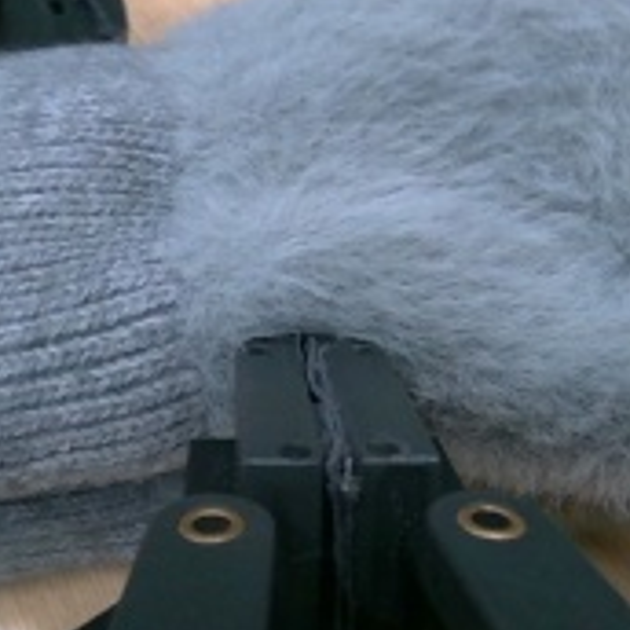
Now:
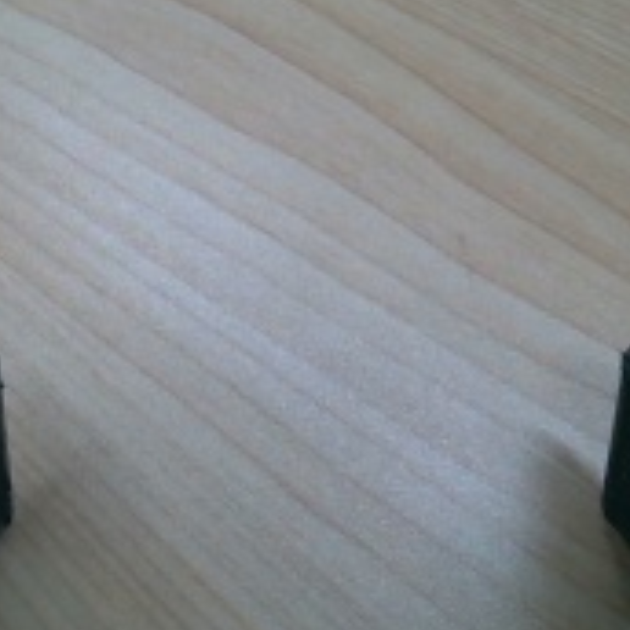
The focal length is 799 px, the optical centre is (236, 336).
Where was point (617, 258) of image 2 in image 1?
out of view
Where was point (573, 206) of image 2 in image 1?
out of view
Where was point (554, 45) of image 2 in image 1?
out of view
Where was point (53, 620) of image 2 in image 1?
out of view
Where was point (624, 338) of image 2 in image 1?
out of view
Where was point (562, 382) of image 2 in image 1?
out of view
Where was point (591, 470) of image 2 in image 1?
out of view
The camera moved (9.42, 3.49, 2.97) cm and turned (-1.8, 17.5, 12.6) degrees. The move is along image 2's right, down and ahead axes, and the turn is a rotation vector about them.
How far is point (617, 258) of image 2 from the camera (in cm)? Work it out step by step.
Same point in image 1: out of view, so can't triangulate
Depth: about 12.2 cm
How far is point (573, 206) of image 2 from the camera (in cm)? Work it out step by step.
Same point in image 1: out of view, so can't triangulate
Depth: about 12.7 cm
